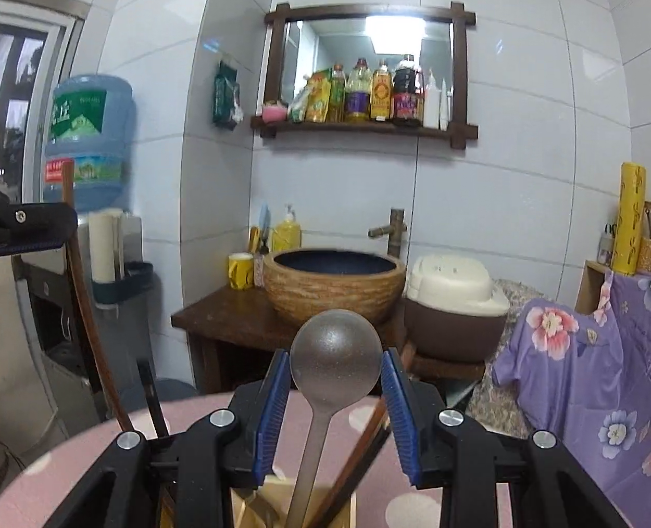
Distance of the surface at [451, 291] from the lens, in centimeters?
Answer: approximately 57.0 centimeters
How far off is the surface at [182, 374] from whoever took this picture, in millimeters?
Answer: approximately 902 millimeters
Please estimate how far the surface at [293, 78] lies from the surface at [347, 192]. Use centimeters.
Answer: approximately 48.5 centimeters
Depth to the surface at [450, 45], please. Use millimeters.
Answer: approximately 868 millimeters
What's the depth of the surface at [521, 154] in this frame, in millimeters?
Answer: approximately 887 millimeters
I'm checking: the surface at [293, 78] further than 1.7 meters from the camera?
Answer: no
